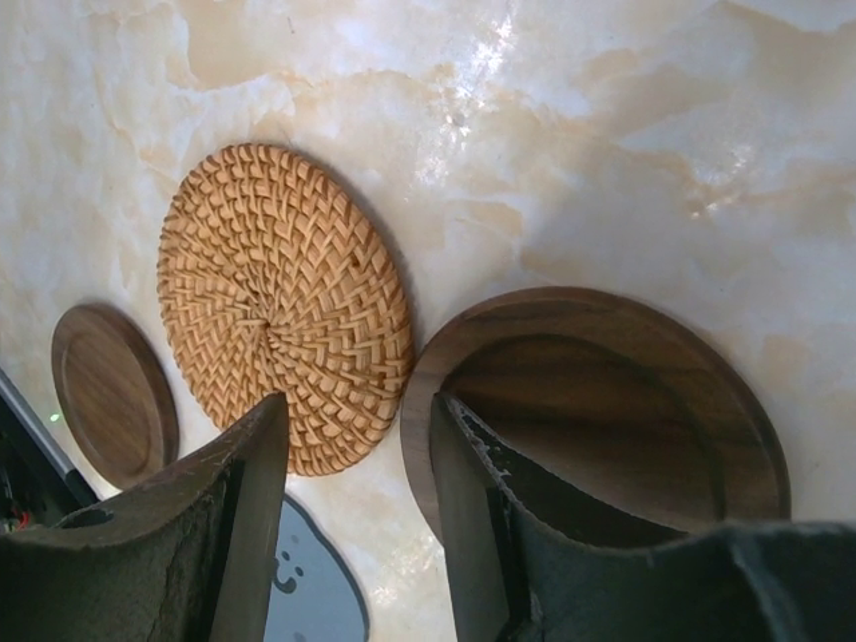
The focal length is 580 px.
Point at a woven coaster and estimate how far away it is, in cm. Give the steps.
Position in the image: (282, 304)
Edges: (208, 158), (359, 459)
Span in pixels = sqrt((359 - 208)**2 + (459 - 158)**2) = 337 px
Actual span ~ 10.5 cm
Depth = focal length * actual span / span in pixels = 580 * 10.5 / 337 = 18.1 cm
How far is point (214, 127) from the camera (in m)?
0.18
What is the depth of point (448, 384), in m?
0.15
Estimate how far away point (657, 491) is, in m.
0.12
